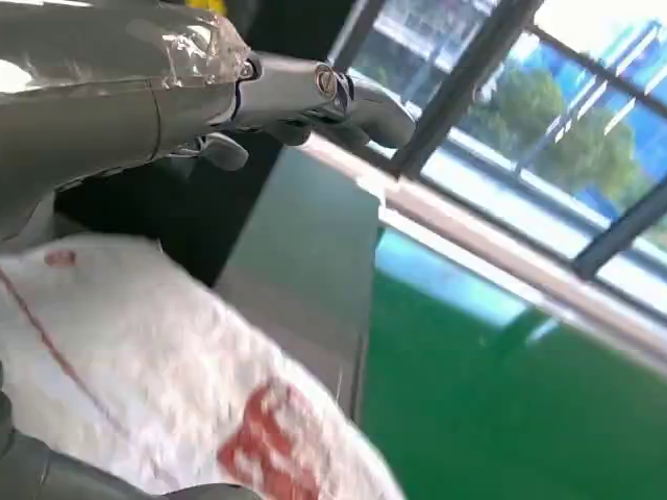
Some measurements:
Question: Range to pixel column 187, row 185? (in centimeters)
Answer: 30.4 centimeters

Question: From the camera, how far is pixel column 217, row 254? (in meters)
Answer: 0.334 meters

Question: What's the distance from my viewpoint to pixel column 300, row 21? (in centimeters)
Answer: 23.4 centimeters

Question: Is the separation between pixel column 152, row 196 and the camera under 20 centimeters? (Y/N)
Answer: N

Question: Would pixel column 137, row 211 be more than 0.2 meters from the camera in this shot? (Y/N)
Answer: Y

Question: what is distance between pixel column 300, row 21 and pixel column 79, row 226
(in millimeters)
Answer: 238 millimeters

